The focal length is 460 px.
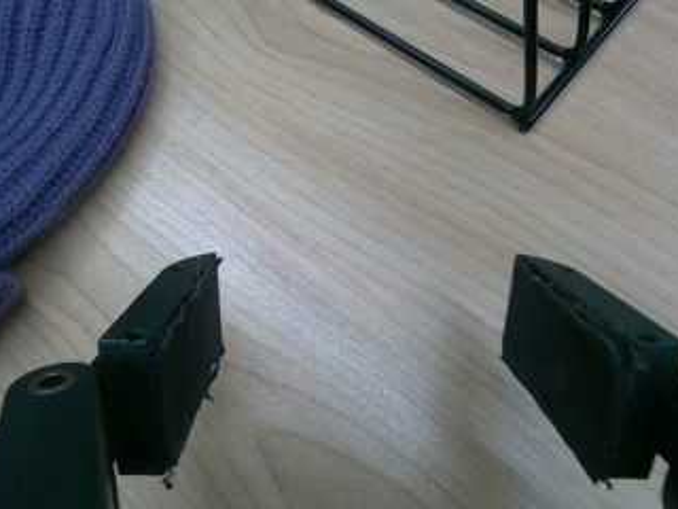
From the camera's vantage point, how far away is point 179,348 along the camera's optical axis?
0.229 ft

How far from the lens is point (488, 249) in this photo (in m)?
0.129

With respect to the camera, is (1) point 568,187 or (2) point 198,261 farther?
(1) point 568,187

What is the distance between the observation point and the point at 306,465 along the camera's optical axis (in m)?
0.104

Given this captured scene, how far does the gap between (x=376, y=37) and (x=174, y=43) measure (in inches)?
2.72

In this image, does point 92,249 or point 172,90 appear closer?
point 92,249

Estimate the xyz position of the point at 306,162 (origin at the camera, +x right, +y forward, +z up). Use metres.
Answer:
(-0.010, 0.137, 0.028)

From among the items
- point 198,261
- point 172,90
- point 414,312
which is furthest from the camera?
point 172,90

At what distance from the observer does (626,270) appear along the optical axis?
128 mm

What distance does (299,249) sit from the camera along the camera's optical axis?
126 mm

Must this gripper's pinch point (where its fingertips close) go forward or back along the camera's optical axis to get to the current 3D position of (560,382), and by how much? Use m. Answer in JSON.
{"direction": "back", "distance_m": 0.035}

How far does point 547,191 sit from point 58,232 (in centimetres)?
14.0

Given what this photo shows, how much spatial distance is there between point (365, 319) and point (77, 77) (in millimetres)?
106

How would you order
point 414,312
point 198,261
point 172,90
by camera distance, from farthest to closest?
point 172,90
point 414,312
point 198,261

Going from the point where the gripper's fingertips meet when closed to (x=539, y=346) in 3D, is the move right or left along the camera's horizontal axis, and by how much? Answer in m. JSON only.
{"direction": "right", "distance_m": 0.031}

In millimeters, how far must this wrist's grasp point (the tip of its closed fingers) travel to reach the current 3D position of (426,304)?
21

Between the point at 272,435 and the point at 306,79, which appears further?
the point at 306,79

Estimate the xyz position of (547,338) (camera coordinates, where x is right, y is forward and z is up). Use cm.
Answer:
(3.6, 8.0, -1.4)

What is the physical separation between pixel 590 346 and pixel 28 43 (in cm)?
16.6

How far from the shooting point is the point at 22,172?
0.114 m

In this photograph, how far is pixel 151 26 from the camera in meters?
0.149

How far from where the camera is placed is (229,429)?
10.6cm

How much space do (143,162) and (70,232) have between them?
28 millimetres

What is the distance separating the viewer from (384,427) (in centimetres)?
10.8

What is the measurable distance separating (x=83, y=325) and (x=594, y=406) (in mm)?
112

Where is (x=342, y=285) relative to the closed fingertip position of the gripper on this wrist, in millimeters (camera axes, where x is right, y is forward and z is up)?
(-4, 10, -2)

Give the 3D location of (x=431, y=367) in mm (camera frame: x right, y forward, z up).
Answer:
(23, 115, -28)
